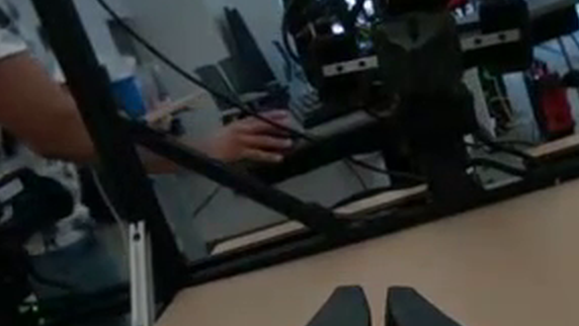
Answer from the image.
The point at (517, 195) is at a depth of 0.742 meters.
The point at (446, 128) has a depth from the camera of 0.727 meters.
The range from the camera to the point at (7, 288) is 0.893 meters.
